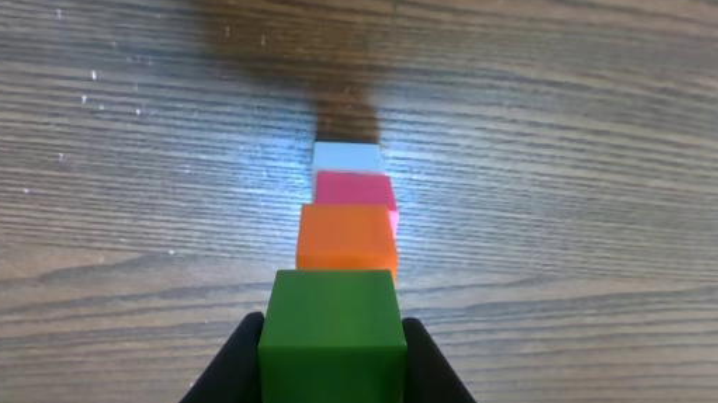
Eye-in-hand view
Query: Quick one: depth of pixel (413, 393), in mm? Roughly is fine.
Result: Around 74 mm.
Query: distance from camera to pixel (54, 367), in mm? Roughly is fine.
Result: Maybe 228 mm.
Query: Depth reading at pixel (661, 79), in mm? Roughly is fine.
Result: About 179 mm.
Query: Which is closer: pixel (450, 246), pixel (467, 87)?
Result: That's pixel (467, 87).
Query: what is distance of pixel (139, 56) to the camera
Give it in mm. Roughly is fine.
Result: Around 163 mm.
